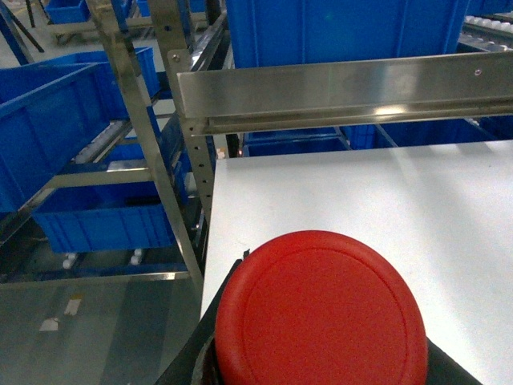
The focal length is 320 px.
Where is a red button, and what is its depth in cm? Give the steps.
Pixel: (321, 308)
Opposite edges: (218, 307), (418, 307)
Span in pixels = 418 − 218 = 200 px
Physical span ≈ 4.0 cm
Distance from the camera = focal length × physical span ÷ span in pixels = 320 × 4.0 ÷ 200 = 6.4 cm
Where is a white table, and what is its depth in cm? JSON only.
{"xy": [385, 192], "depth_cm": 52.5}
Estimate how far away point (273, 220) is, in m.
0.498
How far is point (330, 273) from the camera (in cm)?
6.6
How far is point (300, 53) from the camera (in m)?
0.461
